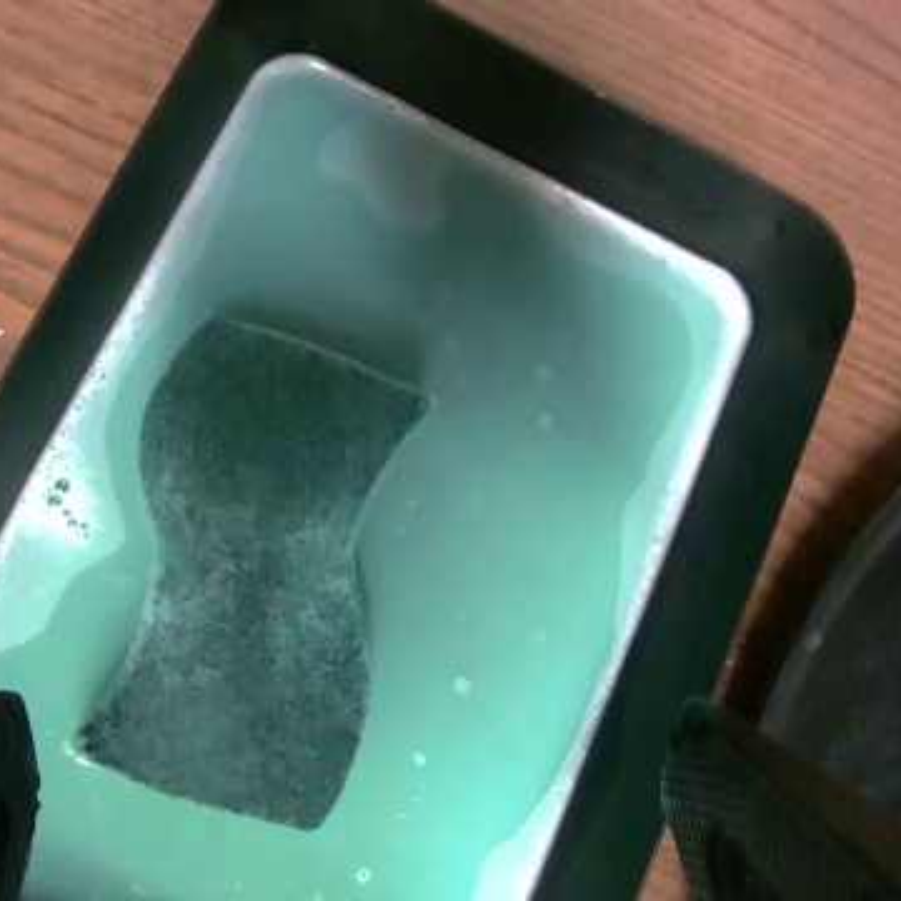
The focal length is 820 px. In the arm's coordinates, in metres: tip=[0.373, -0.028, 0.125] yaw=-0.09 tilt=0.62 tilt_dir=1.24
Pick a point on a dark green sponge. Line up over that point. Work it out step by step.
Dark green sponge: at (226, 724)
Spot straight below the gripper: (277, 652)
Offset right in the picture ≈ -0.012 m
Offset up in the picture ≈ -0.016 m
Picture right, in the arm's axes = (cos(yaw), sin(yaw)) = (cos(-0.09), sin(-0.09)) = (0.996, -0.090)
Picture up, in the arm's axes = (-sin(yaw), cos(yaw)) = (0.090, 0.996)
Move = offset right × picture right + offset up × picture up = -0.012 × (0.996, -0.090) + (-0.016) × (0.090, 0.996) = (-0.013, -0.015) m
Goal = tip + move = (0.373, -0.028) + (-0.013, -0.015) = (0.360, -0.043) m
Length of the move = √((-0.013)² + (-0.015)²) = 0.01985 m
Already lined up (within 0.02 m)? 0.01985 < 0.02, so yes
